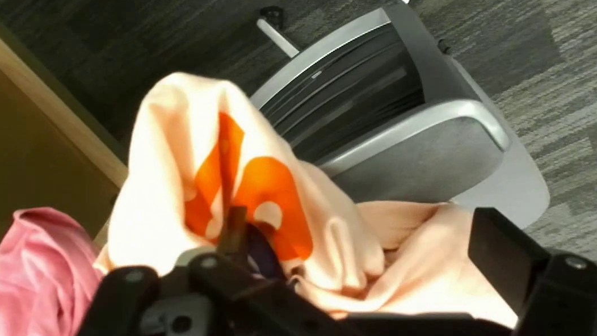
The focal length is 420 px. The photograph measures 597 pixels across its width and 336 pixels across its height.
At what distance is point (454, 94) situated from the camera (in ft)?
1.17

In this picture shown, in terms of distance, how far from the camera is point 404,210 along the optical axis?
0.20 m

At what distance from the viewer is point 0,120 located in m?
0.51

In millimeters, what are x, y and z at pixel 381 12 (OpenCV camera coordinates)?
(140, -264, 712)

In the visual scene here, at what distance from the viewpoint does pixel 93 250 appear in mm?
259

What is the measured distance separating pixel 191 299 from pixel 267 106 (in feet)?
2.30

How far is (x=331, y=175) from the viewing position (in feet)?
0.69

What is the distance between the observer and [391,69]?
24.78 inches

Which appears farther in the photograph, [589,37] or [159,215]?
[589,37]

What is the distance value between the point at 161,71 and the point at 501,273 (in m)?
1.33

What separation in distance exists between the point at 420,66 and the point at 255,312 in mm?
478

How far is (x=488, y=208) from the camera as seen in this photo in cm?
15.6

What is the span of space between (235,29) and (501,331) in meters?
1.26

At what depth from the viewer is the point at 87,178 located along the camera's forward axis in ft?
1.93

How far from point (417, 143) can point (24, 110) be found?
55.2 centimetres

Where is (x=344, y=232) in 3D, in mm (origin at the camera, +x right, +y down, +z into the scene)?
(19, 27, 172)

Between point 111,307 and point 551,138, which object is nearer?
point 111,307

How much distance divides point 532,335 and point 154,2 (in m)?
1.33

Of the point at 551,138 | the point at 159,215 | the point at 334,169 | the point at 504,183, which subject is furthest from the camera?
the point at 551,138

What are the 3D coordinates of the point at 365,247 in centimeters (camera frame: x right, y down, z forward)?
(2.9, 3.4, 17.9)

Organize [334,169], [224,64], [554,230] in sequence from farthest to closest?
[554,230], [224,64], [334,169]

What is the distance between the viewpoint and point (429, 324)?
0.310 ft
